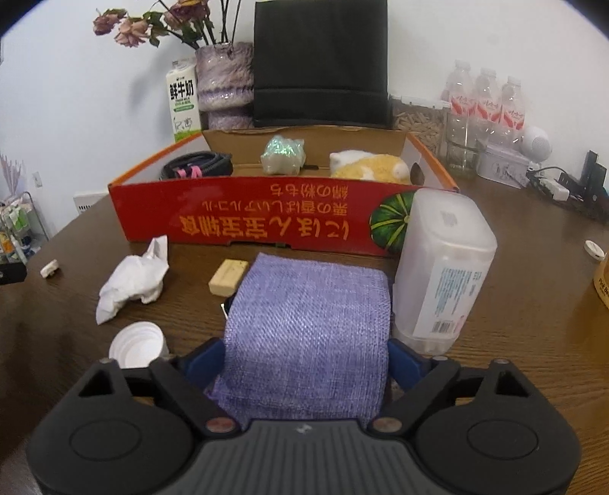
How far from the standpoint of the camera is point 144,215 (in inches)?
9.68

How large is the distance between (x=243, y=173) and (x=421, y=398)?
0.42 m

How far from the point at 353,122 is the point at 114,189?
412mm

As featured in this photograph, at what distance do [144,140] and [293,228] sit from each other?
0.77 m

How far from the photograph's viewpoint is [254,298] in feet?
0.56

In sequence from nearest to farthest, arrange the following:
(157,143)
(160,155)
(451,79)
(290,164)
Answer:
(160,155)
(290,164)
(451,79)
(157,143)

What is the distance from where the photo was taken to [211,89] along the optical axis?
1.491ft

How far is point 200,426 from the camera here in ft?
0.18

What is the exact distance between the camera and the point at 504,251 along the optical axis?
250 mm

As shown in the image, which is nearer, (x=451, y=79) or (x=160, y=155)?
(x=160, y=155)

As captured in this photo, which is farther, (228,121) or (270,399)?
(228,121)

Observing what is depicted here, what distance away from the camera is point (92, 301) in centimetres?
20.5

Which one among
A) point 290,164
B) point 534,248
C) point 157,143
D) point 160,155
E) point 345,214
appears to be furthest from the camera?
point 157,143

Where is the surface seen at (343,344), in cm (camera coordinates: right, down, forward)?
(1.9, 3.5, 13.9)

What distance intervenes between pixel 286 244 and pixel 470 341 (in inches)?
6.72

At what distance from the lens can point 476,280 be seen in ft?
0.38

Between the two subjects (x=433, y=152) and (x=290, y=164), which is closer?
(x=290, y=164)

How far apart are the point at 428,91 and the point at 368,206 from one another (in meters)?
0.48

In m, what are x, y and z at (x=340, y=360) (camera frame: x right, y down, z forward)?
(0.018, 0.042, 0.135)

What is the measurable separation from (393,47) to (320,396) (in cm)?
63.4

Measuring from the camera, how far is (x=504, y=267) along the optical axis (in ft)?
0.75

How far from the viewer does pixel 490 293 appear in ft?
0.67

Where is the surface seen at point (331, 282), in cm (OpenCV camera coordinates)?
(1.6, 0.4, 17.2)
